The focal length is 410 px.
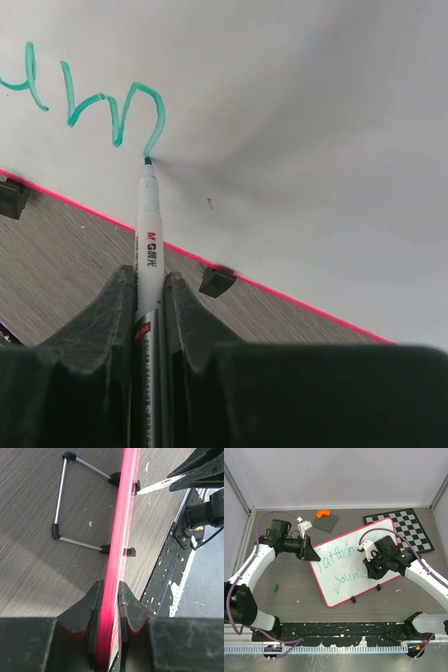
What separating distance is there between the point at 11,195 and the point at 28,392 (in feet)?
0.75

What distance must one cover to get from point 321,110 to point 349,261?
0.319 ft

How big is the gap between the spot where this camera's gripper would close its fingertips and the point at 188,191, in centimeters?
5.9

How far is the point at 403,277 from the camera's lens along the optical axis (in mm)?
202

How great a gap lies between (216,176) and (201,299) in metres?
0.14

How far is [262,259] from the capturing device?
23.2 cm

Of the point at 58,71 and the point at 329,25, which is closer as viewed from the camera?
the point at 329,25

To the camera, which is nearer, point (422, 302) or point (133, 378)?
point (133, 378)

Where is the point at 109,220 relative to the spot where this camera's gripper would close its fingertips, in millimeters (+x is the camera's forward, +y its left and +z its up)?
(105, 46, 22)

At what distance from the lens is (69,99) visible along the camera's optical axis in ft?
0.51

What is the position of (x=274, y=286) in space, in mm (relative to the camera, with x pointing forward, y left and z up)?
(260, -30, -39)

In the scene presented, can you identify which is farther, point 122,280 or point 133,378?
point 122,280

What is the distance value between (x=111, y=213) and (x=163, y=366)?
0.15 metres

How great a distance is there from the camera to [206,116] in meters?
0.14

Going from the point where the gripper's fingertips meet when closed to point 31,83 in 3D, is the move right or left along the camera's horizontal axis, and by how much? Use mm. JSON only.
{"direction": "left", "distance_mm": 51}

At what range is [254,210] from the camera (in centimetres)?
19.0

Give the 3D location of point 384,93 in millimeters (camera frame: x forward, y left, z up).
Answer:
(117, -42, 35)

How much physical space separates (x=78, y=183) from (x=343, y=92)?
0.499 ft

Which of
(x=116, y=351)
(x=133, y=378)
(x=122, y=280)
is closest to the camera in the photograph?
(x=116, y=351)

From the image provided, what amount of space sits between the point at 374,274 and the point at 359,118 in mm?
103

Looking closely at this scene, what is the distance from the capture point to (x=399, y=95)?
0.381 ft

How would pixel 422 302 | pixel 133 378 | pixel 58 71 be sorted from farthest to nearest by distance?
pixel 422 302 → pixel 58 71 → pixel 133 378

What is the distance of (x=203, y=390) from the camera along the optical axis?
0.04 m

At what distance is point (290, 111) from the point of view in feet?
0.43

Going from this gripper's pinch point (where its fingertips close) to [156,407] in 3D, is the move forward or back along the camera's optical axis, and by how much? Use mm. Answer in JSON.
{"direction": "back", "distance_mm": 54}

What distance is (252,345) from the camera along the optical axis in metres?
0.04

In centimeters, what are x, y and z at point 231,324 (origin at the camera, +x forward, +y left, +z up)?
(30.2, -0.4, -7.4)
